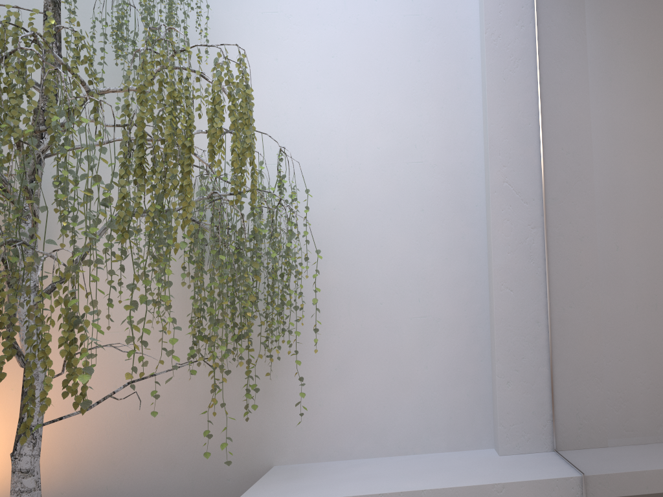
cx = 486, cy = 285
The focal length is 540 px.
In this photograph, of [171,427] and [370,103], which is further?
[370,103]

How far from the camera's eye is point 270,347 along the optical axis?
2899 millimetres

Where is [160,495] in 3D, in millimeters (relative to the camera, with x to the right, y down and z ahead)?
(-1627, 1069, 2769)

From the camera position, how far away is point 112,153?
2893mm

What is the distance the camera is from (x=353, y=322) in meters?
2.96

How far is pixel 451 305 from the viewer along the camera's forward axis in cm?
303

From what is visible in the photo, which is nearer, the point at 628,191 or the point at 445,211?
the point at 628,191

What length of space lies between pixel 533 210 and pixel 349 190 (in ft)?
3.36

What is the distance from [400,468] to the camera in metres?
2.66

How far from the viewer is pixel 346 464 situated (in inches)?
110

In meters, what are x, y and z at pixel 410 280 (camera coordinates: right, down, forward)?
(-0.41, -0.03, 3.02)

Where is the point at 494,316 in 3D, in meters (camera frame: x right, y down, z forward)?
(0.05, 0.17, 2.87)

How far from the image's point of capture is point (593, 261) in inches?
84.5

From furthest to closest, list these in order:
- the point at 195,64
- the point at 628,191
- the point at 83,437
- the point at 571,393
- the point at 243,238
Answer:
the point at 195,64, the point at 83,437, the point at 571,393, the point at 243,238, the point at 628,191

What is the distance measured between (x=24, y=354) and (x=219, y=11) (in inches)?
79.0

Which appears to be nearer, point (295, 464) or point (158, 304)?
point (158, 304)

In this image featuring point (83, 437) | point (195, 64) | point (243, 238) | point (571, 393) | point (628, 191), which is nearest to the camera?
point (628, 191)

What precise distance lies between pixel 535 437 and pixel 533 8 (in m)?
2.36

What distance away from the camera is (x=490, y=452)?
114 inches

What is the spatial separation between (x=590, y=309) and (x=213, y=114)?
1.59m

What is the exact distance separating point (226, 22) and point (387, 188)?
129cm

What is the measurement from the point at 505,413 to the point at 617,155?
150cm

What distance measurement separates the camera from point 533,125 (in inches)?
118
